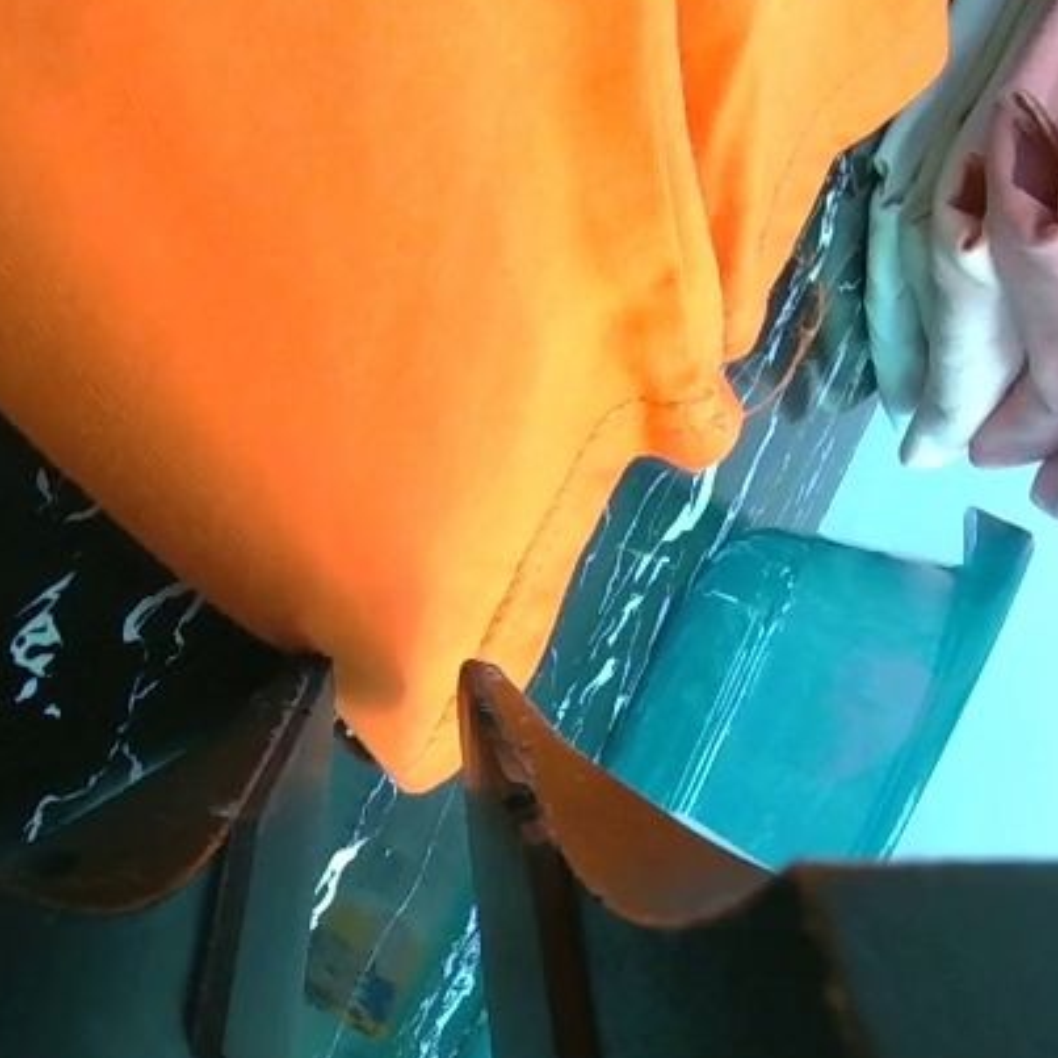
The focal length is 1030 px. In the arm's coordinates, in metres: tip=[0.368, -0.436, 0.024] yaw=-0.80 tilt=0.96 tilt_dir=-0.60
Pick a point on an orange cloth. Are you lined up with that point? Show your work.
Orange cloth: at (339, 234)
Spot straight below the gripper: (355, 675)
Offset right in the image ≈ 0.000 m
Offset up in the image ≈ 0.066 m
Image right, in the arm's axes = (cos(yaw), sin(yaw)) = (cos(-0.80), sin(-0.80)) = (0.697, -0.717)
Image up, in the arm's axes = (-sin(yaw), cos(yaw)) = (0.717, 0.697)
Move = offset right · image right + offset up · image up = 0.000 · (0.697, -0.717) + 0.066 · (0.717, 0.697) = (0.047, 0.046) m
Target = tip + move = (0.368, -0.436) + (0.047, 0.046) = (0.415, -0.390) m
Length of the move = √(0.047² + 0.046²) = 0.066 m
Lined up (within 0.02 m)? 0.066 ≥ 0.02, so no
